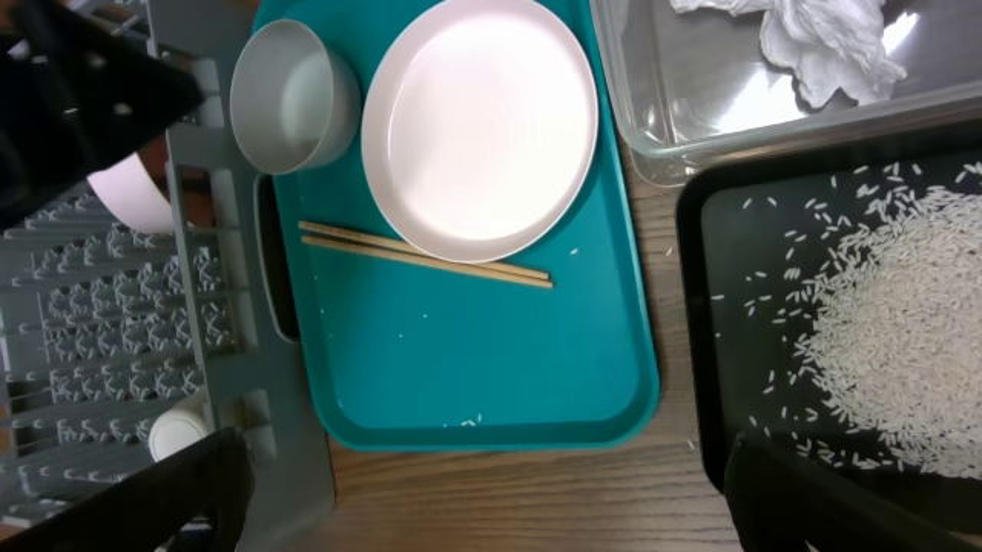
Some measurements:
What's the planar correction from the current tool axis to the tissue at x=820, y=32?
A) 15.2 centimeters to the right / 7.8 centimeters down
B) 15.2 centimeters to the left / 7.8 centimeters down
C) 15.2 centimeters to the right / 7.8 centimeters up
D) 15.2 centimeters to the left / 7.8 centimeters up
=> C
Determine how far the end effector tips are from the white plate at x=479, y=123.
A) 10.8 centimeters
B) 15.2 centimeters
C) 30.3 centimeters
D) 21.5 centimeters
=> C
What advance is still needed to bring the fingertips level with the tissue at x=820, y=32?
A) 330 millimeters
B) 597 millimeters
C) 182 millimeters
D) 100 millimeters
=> C
